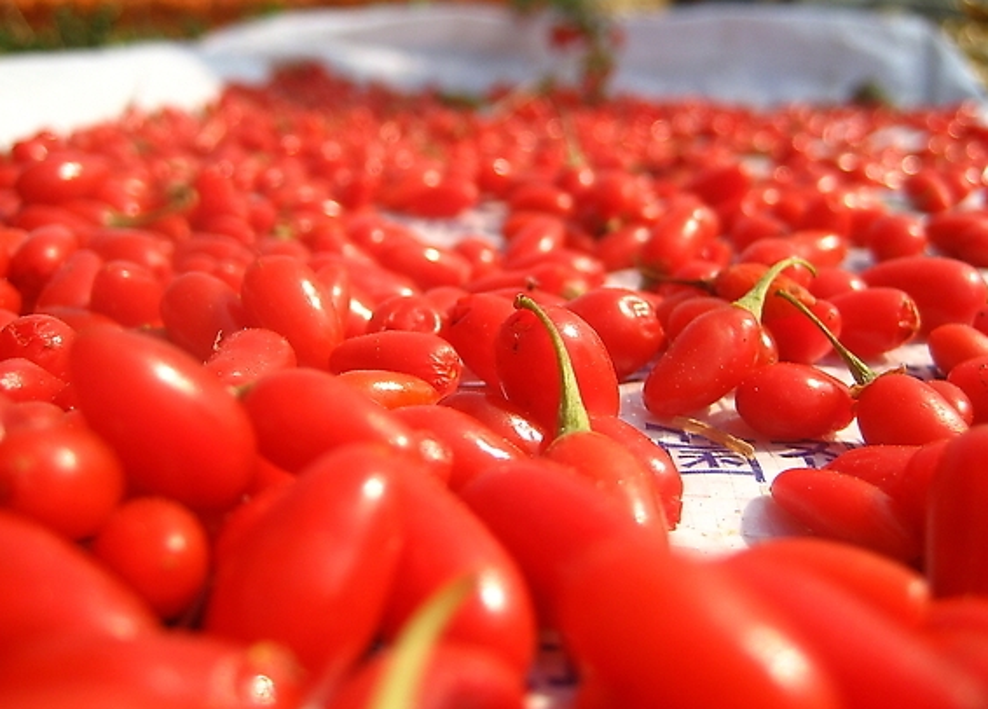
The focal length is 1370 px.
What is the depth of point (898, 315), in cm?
17.1
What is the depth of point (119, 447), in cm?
11.3
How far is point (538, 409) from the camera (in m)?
0.143
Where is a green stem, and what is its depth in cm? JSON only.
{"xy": [566, 376], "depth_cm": 13.4}
